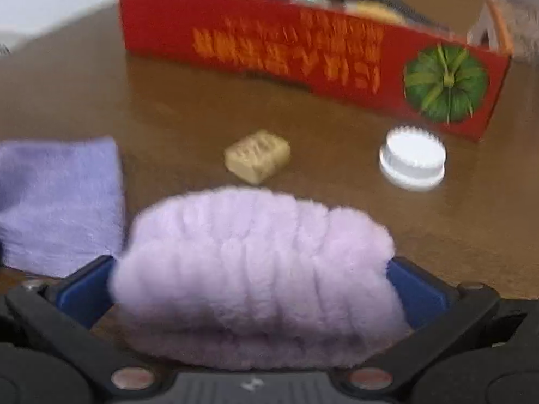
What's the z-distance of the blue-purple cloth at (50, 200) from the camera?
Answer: 18.6 centimeters
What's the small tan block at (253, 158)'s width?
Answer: 3.4 centimeters
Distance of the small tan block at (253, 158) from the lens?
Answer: 21.7 centimeters
